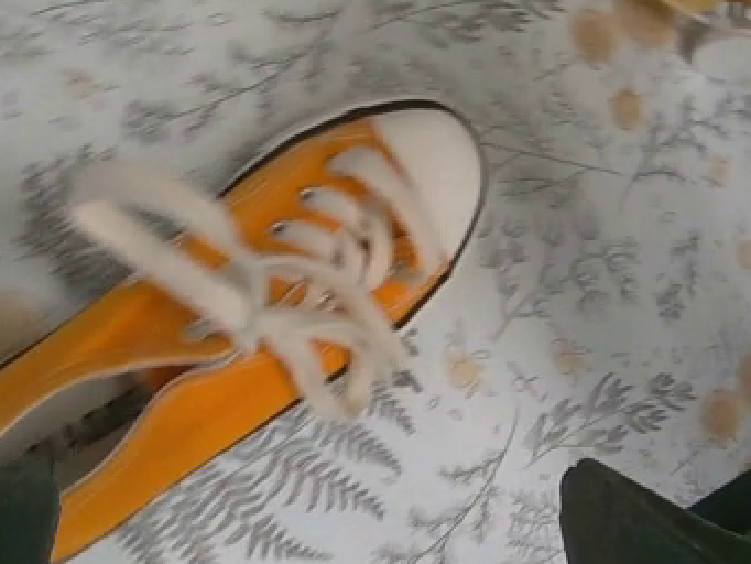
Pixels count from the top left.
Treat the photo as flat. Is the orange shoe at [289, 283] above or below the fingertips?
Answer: above
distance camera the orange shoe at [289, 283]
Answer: 275 mm
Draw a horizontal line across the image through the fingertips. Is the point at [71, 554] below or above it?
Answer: below
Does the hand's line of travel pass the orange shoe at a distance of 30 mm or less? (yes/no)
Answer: no
